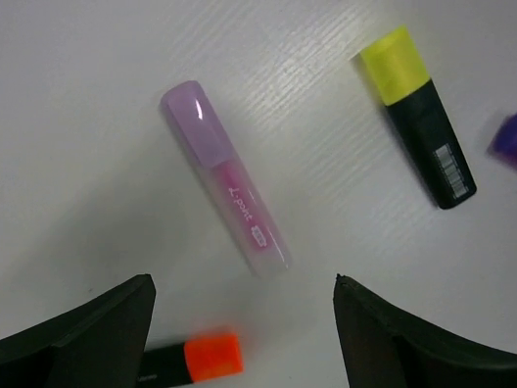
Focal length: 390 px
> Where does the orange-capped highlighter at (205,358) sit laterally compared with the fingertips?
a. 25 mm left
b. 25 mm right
a
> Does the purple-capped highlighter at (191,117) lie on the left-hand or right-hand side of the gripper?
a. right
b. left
b
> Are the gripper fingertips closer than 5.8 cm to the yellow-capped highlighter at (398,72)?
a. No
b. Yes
a
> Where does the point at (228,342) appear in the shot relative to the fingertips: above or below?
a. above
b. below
b
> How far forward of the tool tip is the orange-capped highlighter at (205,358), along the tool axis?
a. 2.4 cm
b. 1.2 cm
b
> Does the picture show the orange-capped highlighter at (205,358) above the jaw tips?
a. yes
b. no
b
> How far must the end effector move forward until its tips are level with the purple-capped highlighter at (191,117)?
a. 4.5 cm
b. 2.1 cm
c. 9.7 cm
c
